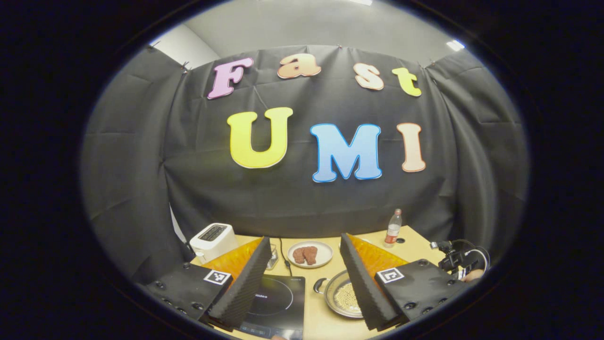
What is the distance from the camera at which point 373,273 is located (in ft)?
0.24

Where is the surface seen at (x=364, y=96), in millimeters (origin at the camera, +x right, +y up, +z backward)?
(354, 486, -697)

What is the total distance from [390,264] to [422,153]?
946mm

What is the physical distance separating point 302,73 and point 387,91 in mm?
526

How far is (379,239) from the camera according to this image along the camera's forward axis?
2.238 ft

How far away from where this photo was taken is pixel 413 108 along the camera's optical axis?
2.247 ft

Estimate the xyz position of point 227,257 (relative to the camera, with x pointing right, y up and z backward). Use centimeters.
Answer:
(-6.4, -8.3, -9.8)

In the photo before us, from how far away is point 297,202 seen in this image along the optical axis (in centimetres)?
76.1

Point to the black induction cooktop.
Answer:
(278, 302)

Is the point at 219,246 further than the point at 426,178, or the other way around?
the point at 426,178

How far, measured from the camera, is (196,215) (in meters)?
0.77

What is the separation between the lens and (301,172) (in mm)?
738

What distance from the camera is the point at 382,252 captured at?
99 mm

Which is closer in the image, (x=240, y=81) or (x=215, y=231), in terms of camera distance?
(x=215, y=231)

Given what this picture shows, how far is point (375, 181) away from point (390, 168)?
4.96 inches

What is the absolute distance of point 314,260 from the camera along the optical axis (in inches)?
22.28

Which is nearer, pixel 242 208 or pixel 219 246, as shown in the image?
pixel 219 246

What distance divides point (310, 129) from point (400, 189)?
636 mm
